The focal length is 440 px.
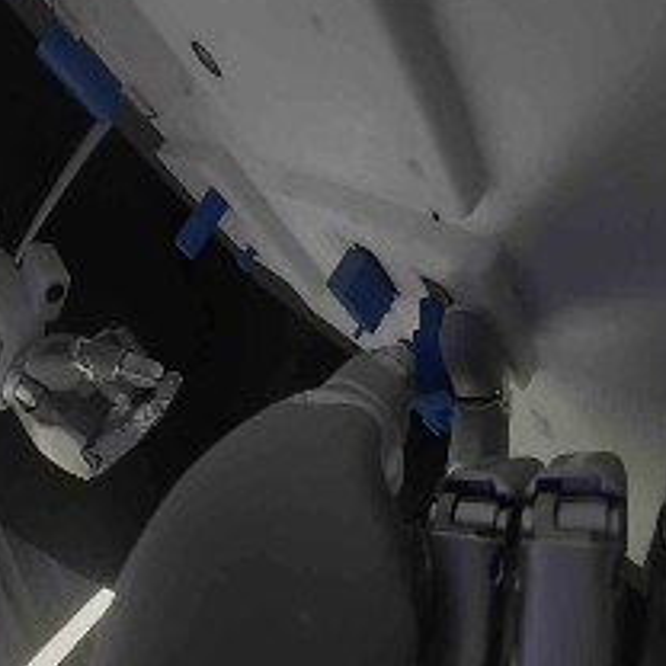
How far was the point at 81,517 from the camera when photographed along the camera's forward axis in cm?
99.6

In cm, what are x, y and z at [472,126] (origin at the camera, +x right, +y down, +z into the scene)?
(3.0, -3.8, 9.0)

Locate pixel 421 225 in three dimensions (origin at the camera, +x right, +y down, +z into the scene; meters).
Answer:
(0.026, -0.027, 0.130)

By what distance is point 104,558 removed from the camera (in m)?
1.038

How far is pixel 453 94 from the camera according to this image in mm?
85

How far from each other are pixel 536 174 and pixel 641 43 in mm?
38

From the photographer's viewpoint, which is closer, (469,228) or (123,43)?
(469,228)

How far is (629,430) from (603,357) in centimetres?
3.4

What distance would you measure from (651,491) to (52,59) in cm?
36.6

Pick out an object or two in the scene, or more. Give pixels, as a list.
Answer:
- small blue peg (430, 318)

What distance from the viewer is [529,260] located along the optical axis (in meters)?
0.110

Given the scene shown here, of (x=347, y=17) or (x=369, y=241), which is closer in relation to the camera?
(x=347, y=17)

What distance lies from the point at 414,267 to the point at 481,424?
0.156ft

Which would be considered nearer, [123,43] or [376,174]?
[376,174]

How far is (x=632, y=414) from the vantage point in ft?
0.388

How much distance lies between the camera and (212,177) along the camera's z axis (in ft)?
0.859

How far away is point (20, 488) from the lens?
92.8 cm

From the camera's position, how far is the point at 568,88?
65mm
